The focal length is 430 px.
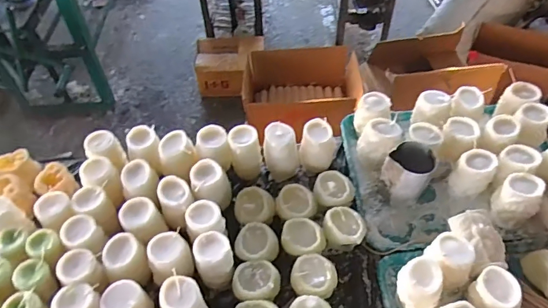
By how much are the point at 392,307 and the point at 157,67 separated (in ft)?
6.142

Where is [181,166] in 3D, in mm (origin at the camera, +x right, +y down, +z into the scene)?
(-176, 24, 813)

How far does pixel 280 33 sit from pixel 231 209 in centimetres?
172.1

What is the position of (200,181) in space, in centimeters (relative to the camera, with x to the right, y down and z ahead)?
(-13.5, 5.1, 78.3)

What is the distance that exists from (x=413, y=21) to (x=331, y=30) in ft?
1.557

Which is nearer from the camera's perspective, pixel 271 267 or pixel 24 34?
pixel 271 267

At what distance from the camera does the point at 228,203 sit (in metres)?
0.808

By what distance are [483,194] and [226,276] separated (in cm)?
51.9

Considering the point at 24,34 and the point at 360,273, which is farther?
the point at 24,34

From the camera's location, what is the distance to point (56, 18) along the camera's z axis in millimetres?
2030

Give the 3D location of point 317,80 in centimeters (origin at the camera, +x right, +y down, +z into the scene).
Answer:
(15.8, -26.8, 154.9)

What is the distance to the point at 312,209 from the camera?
781 mm

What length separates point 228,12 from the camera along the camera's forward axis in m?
2.353

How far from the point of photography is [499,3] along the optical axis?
183.5 cm

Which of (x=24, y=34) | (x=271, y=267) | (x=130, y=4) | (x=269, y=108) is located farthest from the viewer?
(x=130, y=4)

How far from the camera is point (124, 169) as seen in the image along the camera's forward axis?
2.599 feet

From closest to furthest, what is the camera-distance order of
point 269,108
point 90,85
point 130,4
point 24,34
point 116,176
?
point 116,176 < point 269,108 < point 24,34 < point 90,85 < point 130,4

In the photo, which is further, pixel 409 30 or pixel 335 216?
pixel 409 30

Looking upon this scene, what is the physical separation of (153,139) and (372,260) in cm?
48.4

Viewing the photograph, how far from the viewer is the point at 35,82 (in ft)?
7.159

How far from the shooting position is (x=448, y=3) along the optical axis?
6.590 feet

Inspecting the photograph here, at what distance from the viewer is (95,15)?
2533mm

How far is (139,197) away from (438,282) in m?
0.517
